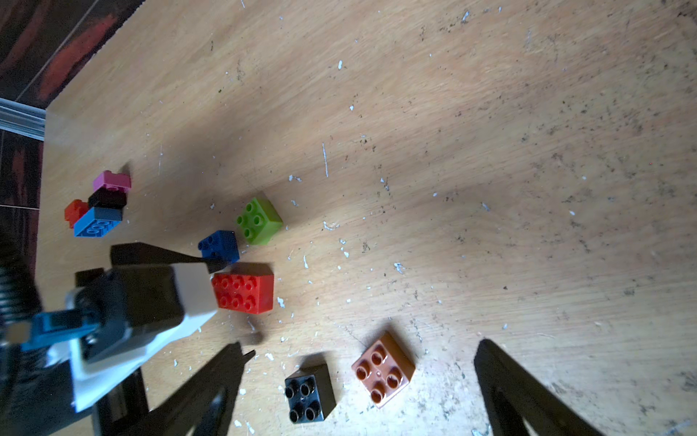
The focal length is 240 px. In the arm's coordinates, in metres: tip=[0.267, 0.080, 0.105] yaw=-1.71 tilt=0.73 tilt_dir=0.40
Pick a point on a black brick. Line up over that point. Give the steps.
Black brick: pixel (309, 393)
Going straight down, the gripper lands at: (408, 307)
Gap right in the image ≈ -0.073 m
Gap up in the image ≈ -0.062 m
Image right, in the arm's axes = (cos(yaw), sin(yaw)) = (cos(-1.71), sin(-1.71)) = (-0.139, -0.990)
Image up, in the arm's axes = (-sin(yaw), cos(yaw)) = (0.990, -0.139)
Move = gap right × image right + gap up × image up = -0.073 × (-0.139, -0.990) + (-0.062) × (0.990, -0.139) = (-0.051, 0.081) m
Goal = tip + move = (0.267, 0.080) + (-0.051, 0.081) = (0.216, 0.161) m
Length of the move = √((-0.051)² + 0.081²) = 0.096 m
Lined up already (within 0.02 m)? 0.096 ≥ 0.02, so no
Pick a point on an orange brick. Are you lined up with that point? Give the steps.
Orange brick: pixel (383, 368)
Going straight down, the gripper lands at: (408, 307)
Gap right in the image ≈ -0.015 m
Gap up in the image ≈ -0.036 m
Image right, in the arm's axes = (cos(yaw), sin(yaw)) = (cos(-1.71), sin(-1.71)) = (-0.139, -0.990)
Image up, in the arm's axes = (-sin(yaw), cos(yaw)) = (0.990, -0.139)
Move = gap right × image right + gap up × image up = -0.015 × (-0.139, -0.990) + (-0.036) × (0.990, -0.139) = (-0.034, 0.020) m
Goal = tip + move = (0.267, 0.080) + (-0.034, 0.020) = (0.233, 0.100) m
Length of the move = √((-0.034)² + 0.020²) = 0.039 m
Lined up (within 0.02 m)? 0.039 ≥ 0.02, so no
